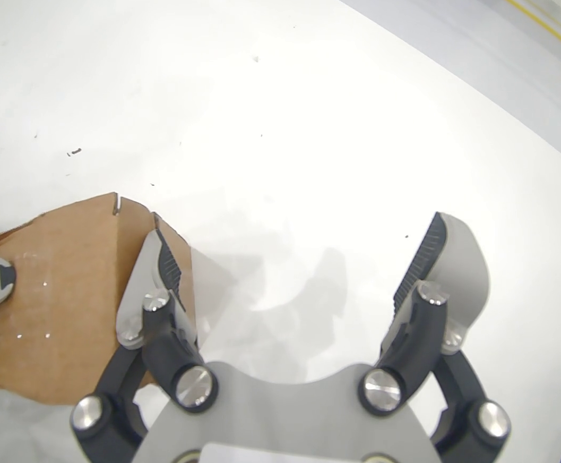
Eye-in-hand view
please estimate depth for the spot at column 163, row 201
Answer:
approximately 21.8 cm
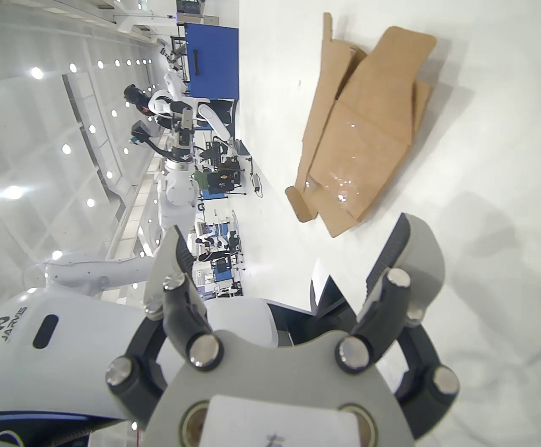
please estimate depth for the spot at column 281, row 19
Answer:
approximately 31.9 cm
